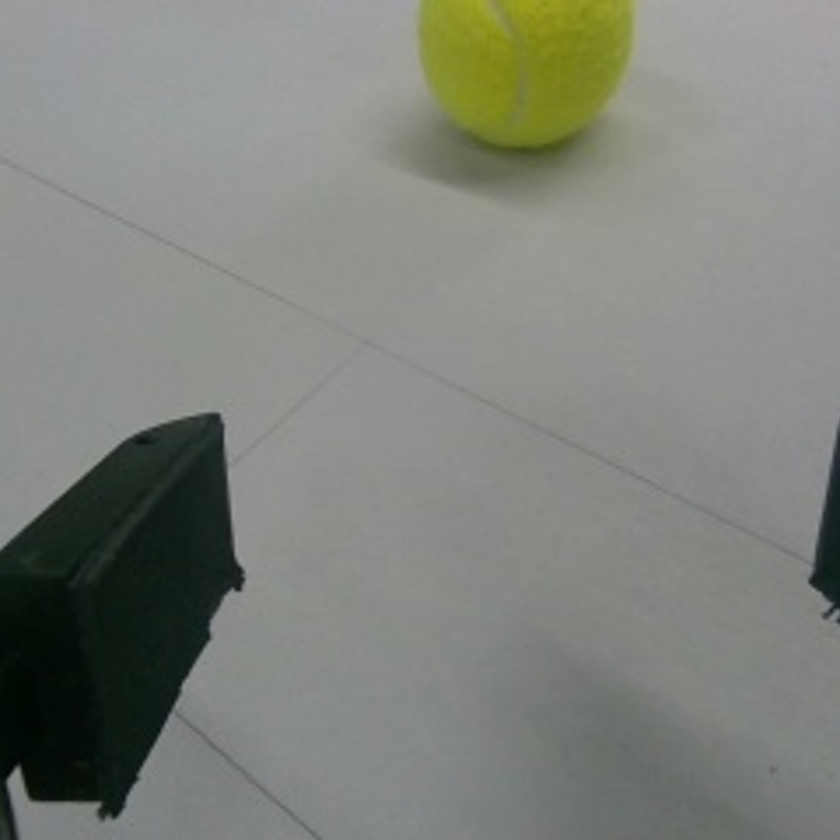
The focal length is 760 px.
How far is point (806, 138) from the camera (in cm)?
25.3
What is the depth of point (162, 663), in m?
0.08
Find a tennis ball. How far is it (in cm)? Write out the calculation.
Location: (523, 57)
Opposite edges: (425, 73), (621, 73)
Span in the image = 621 − 425 = 196 px
Physical span ≈ 5.8 cm
Distance from the camera = focal length × physical span ÷ span in the image = 760 × 5.8 ÷ 196 = 22.5 cm
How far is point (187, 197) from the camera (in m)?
0.24
